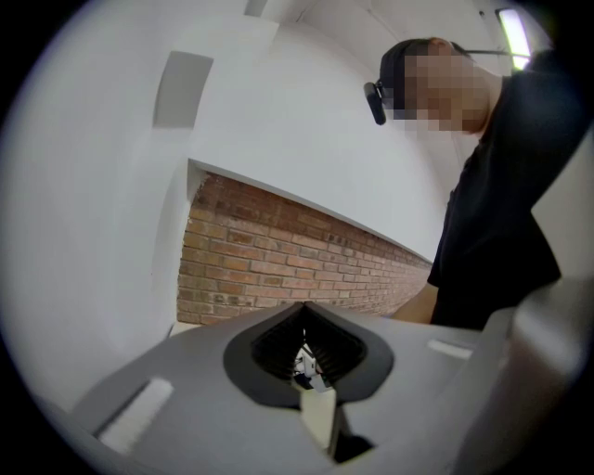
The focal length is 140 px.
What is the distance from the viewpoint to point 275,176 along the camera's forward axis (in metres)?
0.496

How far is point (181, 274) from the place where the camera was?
482mm

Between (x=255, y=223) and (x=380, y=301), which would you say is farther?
(x=380, y=301)

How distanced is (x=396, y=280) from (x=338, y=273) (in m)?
0.947

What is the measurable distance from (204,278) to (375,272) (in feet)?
3.924

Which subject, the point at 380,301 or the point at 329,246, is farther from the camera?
the point at 380,301

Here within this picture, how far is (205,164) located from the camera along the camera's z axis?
396 mm

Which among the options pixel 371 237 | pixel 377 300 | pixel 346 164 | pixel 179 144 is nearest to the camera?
pixel 179 144

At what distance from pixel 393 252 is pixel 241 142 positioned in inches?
57.20

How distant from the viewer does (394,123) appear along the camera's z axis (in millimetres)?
965

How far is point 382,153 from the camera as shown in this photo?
831 mm

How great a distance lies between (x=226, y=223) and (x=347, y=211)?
570 mm

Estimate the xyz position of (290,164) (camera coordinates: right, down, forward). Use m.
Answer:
(-0.030, -0.288, 0.519)

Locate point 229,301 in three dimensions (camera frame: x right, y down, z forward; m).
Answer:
(-0.314, 0.297, 0.578)

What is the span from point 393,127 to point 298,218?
130.0 centimetres

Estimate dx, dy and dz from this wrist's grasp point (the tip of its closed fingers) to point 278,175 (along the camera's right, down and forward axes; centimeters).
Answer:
(-7.9, -28.5, 39.2)

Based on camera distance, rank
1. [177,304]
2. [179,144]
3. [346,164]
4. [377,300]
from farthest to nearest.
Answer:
[377,300] → [346,164] → [177,304] → [179,144]

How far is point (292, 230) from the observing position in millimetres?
708

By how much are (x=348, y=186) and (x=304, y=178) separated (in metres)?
0.260

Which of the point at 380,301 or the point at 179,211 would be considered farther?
the point at 380,301

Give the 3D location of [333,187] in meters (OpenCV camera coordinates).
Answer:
(0.169, -0.231, 0.627)

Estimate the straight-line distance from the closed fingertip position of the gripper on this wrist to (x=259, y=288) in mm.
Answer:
600

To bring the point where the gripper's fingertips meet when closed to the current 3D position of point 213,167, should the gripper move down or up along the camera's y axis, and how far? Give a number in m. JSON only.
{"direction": "up", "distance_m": 0.295}

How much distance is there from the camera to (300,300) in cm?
75.0

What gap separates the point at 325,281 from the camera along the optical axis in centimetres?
82.5

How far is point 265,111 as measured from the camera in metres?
0.449

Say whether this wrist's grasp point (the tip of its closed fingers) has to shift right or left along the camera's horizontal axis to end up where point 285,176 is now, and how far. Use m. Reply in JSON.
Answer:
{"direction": "left", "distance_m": 0.055}
